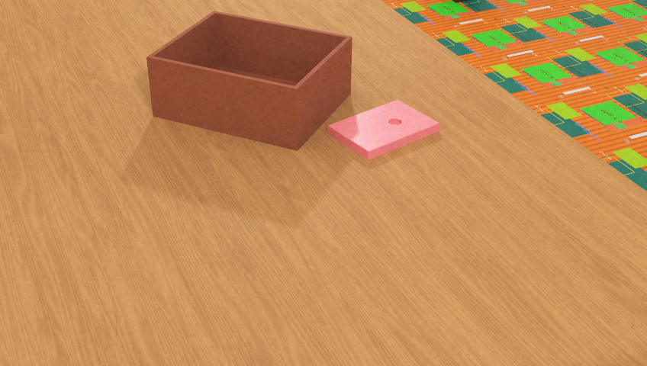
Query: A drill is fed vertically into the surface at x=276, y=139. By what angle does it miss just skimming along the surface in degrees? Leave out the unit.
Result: 0
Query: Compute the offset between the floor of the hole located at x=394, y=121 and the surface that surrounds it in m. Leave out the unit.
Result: 0.003
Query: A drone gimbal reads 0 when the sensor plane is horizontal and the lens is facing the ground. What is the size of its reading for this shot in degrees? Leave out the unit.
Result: 57
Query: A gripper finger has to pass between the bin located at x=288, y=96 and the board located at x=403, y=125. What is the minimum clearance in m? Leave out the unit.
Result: 0.013
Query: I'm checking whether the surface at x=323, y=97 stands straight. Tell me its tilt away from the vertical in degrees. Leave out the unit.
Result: 0
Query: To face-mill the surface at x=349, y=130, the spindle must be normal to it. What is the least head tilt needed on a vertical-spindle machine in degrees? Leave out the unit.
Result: 0
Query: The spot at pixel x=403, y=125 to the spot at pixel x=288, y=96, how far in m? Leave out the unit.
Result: 0.126
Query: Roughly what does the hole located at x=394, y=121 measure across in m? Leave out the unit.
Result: 0.014
